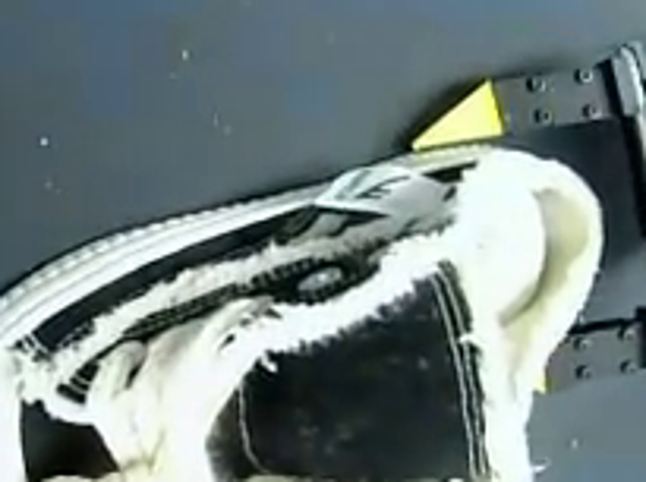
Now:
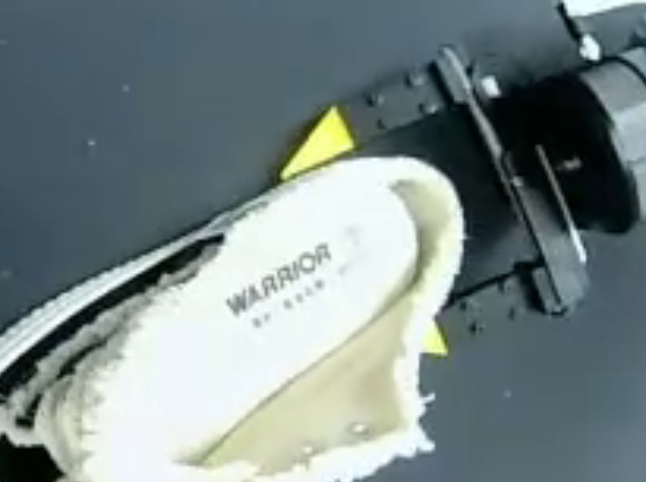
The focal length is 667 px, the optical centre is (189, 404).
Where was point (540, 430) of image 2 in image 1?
out of view
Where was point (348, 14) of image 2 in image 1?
out of view
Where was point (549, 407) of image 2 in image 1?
[619, 464]
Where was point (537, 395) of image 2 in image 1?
[611, 448]
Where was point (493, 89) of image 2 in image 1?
out of view
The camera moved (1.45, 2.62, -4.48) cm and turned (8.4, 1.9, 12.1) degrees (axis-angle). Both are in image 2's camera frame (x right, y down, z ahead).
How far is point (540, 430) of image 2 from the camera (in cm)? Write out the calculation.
Same point in image 1: out of view, so can't triangulate
Depth by eye ≈ 34.6 cm
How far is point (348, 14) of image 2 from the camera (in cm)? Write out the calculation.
Same point in image 1: out of view, so can't triangulate
Depth by eye ≈ 29.2 cm
